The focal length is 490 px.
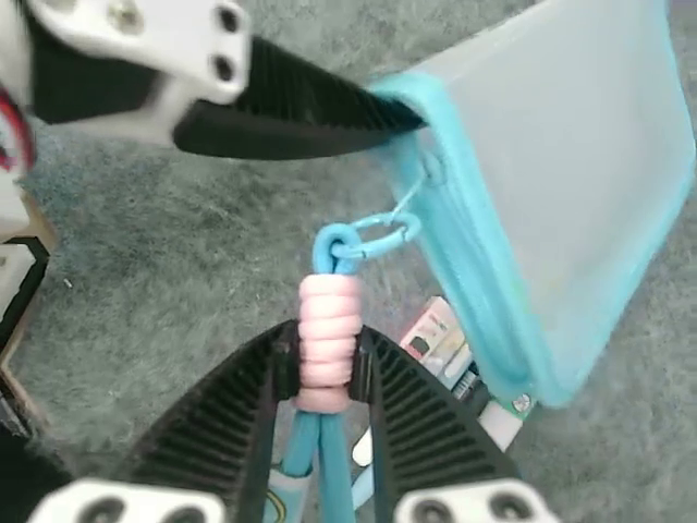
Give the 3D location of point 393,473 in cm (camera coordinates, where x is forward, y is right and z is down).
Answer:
(8.4, 0.6, 3.6)

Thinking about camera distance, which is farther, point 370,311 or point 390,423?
point 370,311

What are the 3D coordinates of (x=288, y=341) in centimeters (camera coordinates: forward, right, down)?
(11.9, -1.7, 1.9)

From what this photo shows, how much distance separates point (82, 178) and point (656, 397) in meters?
0.332

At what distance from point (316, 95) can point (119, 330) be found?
182 millimetres

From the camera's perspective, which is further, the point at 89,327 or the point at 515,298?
the point at 89,327

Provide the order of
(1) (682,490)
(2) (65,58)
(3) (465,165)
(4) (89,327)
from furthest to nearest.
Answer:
(1) (682,490) > (4) (89,327) > (3) (465,165) > (2) (65,58)

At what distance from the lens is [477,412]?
26.8cm

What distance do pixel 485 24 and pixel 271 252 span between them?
0.567ft

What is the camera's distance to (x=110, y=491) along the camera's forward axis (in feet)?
0.236

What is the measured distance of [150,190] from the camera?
244 mm

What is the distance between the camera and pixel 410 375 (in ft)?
0.362

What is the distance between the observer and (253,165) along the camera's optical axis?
252mm

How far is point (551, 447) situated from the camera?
0.900 ft

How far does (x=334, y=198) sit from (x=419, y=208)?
115 millimetres

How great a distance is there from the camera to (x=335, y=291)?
127 millimetres

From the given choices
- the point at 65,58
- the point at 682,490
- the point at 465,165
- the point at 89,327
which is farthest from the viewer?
the point at 682,490

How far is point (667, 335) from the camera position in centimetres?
28.9

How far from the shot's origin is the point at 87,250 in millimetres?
240

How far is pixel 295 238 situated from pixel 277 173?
3.4 centimetres

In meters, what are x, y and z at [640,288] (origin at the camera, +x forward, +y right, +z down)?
(0.288, 0.164, 0.015)

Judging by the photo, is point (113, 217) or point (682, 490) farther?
point (682, 490)

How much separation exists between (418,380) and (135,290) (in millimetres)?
184
